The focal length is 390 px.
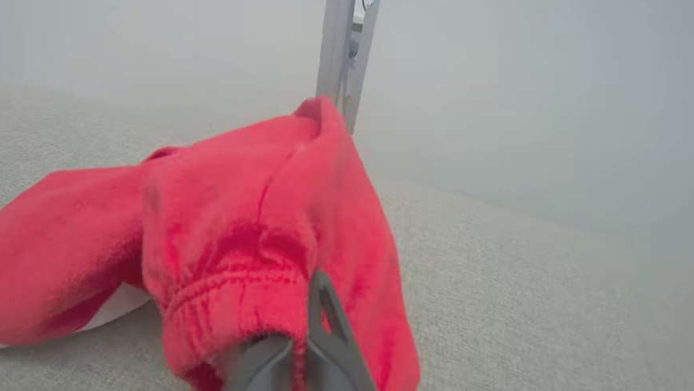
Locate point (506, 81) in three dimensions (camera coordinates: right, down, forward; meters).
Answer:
(0.218, -0.155, 0.600)

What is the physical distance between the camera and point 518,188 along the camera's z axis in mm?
662

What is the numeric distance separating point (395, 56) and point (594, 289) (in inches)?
17.33

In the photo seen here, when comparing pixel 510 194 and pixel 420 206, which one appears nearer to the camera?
pixel 420 206

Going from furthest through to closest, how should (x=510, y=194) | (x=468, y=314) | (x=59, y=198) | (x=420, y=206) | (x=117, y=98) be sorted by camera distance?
(x=117, y=98) → (x=510, y=194) → (x=420, y=206) → (x=468, y=314) → (x=59, y=198)

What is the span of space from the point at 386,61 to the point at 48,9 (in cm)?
66.5

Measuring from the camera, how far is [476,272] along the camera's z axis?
291mm

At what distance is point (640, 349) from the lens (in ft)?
0.85

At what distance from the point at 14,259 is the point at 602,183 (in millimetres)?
698

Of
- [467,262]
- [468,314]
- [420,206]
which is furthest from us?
[420,206]

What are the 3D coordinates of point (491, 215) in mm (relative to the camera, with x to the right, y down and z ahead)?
(130, 20, 377)

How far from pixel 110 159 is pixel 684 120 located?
2.225 ft

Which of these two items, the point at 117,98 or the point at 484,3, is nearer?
the point at 484,3

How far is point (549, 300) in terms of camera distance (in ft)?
0.93

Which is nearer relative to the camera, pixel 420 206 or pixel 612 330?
pixel 612 330

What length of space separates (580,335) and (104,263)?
11.09 inches

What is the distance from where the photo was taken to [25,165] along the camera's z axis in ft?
0.98

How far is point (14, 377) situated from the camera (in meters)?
0.16

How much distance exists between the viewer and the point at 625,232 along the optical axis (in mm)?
642

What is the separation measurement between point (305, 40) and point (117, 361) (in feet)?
1.88

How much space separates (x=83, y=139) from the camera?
1.168ft

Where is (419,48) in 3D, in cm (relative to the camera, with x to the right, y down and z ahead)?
(10.1, -20.9, 61.5)

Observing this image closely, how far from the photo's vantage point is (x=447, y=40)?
1.966 ft
